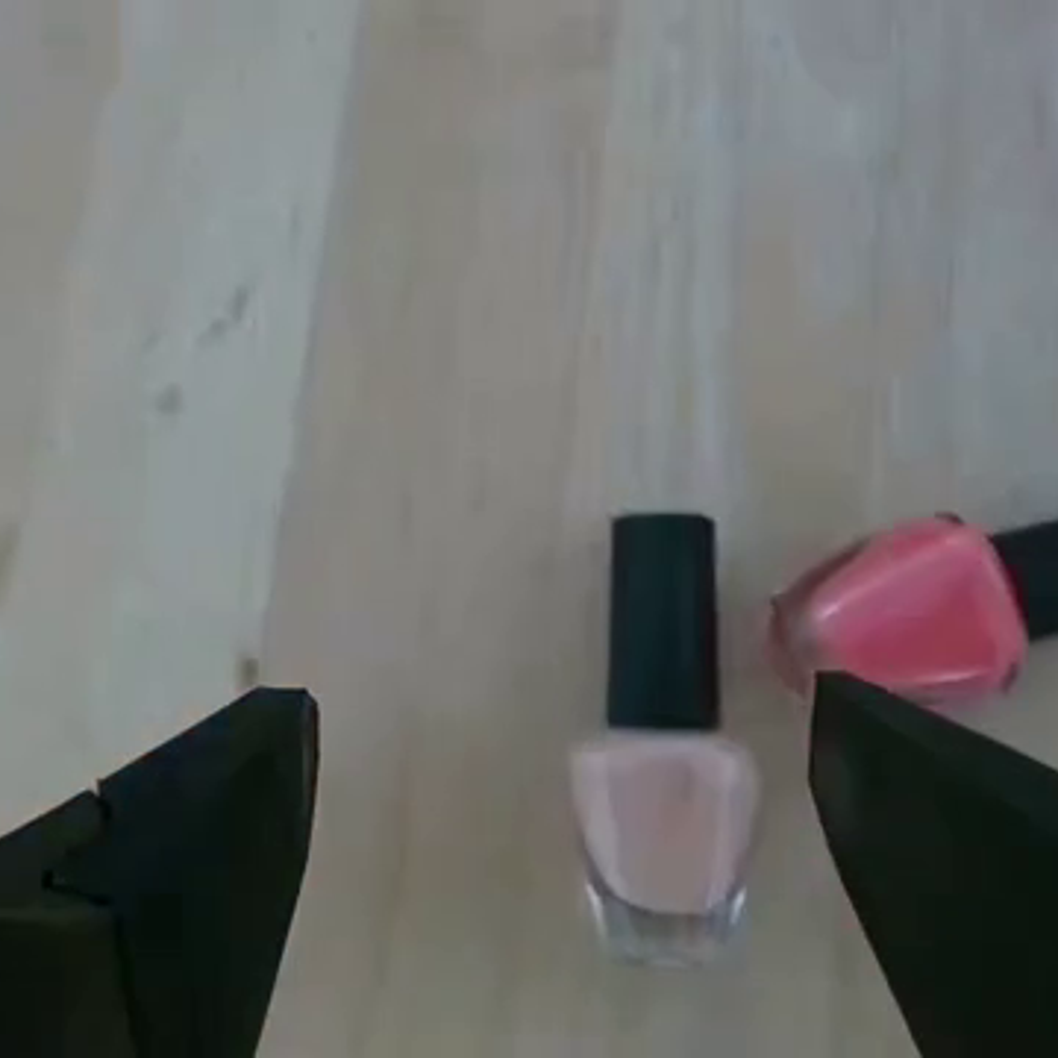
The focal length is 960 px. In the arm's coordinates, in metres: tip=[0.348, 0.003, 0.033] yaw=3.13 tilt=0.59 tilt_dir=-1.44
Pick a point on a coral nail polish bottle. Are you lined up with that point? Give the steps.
Coral nail polish bottle: at (938, 601)
Going straight down, the gripper lands at: (563, 719)
Error right in the picture ≈ 0.051 m
Error up in the picture ≈ 0.014 m
Picture right, in the arm's axes = (cos(yaw), sin(yaw)) = (cos(3.13), sin(3.13)) = (-1.000, 0.012)
Picture up, in the arm's axes = (-sin(yaw), cos(yaw)) = (-0.012, -1.000)
Move = error right × picture right + error up × picture up = 0.051 × (-1.000, 0.012) + 0.014 × (-0.012, -1.000) = (-0.051, -0.013) m
Target = tip + move = (0.348, 0.003) + (-0.051, -0.013) = (0.297, -0.010) m
Length of the move = √((-0.051)² + (-0.013)²) = 0.053 m
Lined up (within 0.02 m)? 0.053 ≥ 0.02, so no
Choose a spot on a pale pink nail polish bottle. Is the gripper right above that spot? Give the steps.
Pale pink nail polish bottle: at (662, 794)
Going straight down, the gripper lands at: (563, 719)
Error right in the picture ≈ 0.013 m
Error up in the picture ≈ -0.012 m
Picture right, in the arm's axes = (cos(yaw), sin(yaw)) = (cos(3.13), sin(3.13)) = (-1.000, 0.012)
Picture up, in the arm's axes = (-sin(yaw), cos(yaw)) = (-0.012, -1.000)
Move = error right × picture right + error up × picture up = 0.013 × (-1.000, 0.012) + (-0.012) × (-0.012, -1.000) = (-0.013, 0.012) m
Target = tip + move = (0.348, 0.003) + (-0.013, 0.012) = (0.335, 0.015) m
Length of the move = √((-0.013)² + 0.012²) = 0.018 m
Lined up (within 0.02 m)? 0.018 < 0.02, so yes
